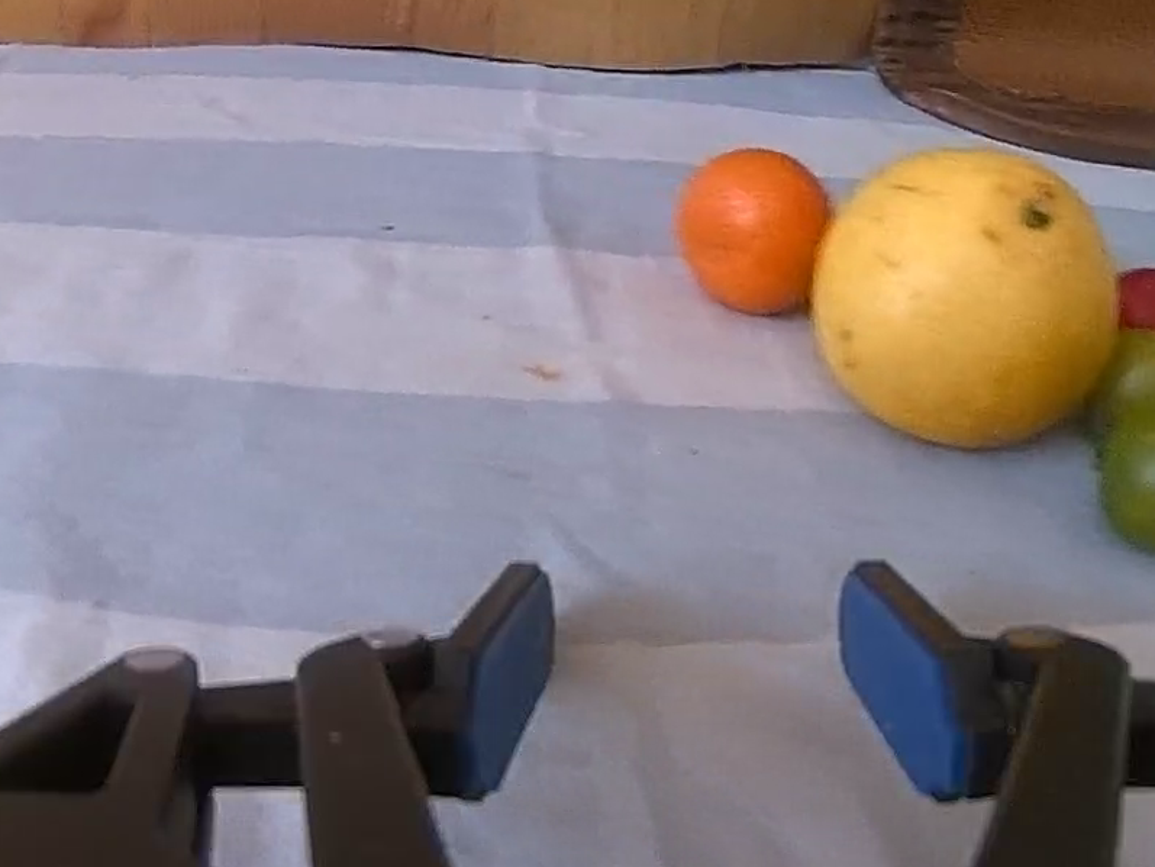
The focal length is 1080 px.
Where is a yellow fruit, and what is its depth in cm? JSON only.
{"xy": [962, 279], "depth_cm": 19.9}
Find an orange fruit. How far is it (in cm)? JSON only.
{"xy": [754, 213], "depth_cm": 24.1}
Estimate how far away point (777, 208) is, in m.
0.241
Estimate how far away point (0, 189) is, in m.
0.255
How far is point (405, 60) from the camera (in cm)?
38.3
